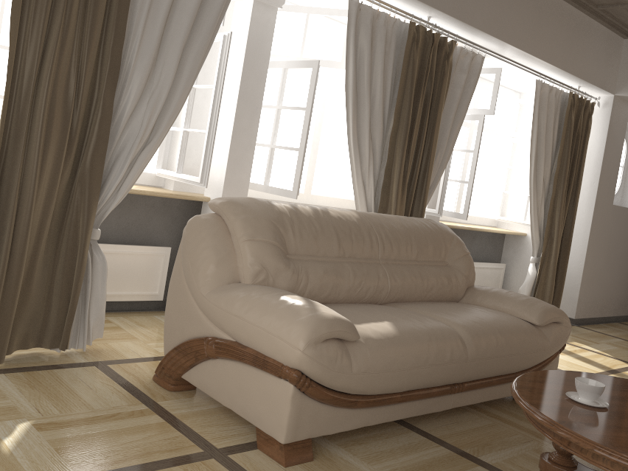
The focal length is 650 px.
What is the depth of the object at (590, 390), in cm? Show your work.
Opposite edges: (574, 379), (604, 390)
Actual size ≈ 11.6 cm
Apparent size = √((604 - 574)² + (390 - 379)²) = 32 px
Distance from the camera = focal length × actual size / apparent size = 650 × 11.6 / 32 = 235.6 cm
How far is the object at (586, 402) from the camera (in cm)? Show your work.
Opposite edges: (566, 394), (608, 405)
Actual size ≈ 16.5 cm
Apparent size = √((608 - 566)² + (405 - 394)²) = 43 px
Distance from the camera = focal length × actual size / apparent size = 650 × 16.5 / 43 = 249.4 cm
